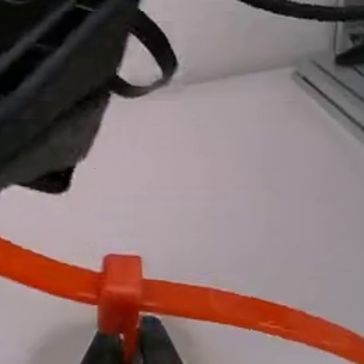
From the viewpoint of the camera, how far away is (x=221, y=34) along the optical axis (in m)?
0.880

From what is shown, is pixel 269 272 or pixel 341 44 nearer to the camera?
pixel 269 272

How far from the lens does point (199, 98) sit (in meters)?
0.866

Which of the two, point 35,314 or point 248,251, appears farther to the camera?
point 248,251

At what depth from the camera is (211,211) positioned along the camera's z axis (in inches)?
23.99

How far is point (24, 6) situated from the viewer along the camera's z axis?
0.351 ft

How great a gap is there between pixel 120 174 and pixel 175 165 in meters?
0.070

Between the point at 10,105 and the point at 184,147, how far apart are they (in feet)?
2.143

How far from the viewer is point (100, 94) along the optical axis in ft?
0.405

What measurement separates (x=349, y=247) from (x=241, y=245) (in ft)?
0.332

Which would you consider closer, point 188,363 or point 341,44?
point 188,363

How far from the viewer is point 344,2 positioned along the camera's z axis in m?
0.880

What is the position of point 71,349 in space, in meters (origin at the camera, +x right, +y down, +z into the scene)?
(-0.093, 0.140, 0.461)

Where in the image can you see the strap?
(285,324)

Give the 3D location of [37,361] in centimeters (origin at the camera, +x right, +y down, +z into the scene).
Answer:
(-12.1, 14.9, 45.2)

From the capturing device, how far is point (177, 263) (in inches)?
21.36

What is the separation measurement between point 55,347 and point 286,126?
0.444m

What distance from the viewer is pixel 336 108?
0.767 meters
